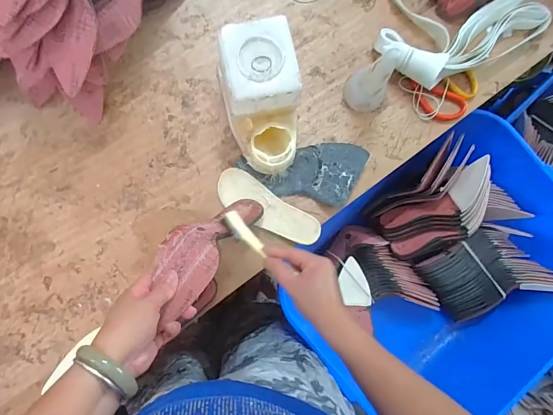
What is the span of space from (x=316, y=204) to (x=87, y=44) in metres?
0.407

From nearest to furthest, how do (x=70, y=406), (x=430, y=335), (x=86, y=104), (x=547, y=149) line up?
(x=70, y=406) → (x=86, y=104) → (x=430, y=335) → (x=547, y=149)

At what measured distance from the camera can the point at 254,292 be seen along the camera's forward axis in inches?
48.42

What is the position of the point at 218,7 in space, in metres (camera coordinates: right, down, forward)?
(-0.101, -0.346, 0.630)

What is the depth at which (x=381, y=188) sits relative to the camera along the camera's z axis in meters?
0.844

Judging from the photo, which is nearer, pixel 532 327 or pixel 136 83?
pixel 136 83

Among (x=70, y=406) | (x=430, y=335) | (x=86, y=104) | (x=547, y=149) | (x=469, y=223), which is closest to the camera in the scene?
(x=70, y=406)

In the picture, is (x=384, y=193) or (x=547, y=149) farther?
(x=547, y=149)

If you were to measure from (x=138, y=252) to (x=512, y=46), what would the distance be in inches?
29.62

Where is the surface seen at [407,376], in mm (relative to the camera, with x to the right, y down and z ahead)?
(136, 176, 384)

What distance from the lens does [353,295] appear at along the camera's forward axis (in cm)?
80.4

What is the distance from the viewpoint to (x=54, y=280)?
1.877 ft

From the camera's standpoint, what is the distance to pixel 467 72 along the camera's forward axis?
65.2 centimetres

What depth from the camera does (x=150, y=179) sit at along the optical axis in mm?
598

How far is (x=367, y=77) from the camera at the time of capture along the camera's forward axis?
56.8 cm

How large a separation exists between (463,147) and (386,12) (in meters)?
0.312

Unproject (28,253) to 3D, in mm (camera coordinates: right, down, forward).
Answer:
(-395, 73, 571)

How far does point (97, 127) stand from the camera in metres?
0.596

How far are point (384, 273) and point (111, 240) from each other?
0.558 m

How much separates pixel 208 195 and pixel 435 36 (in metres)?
0.495

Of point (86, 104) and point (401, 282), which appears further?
point (401, 282)

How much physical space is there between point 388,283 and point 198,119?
1.727 feet

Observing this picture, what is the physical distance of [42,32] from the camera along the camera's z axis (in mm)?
460
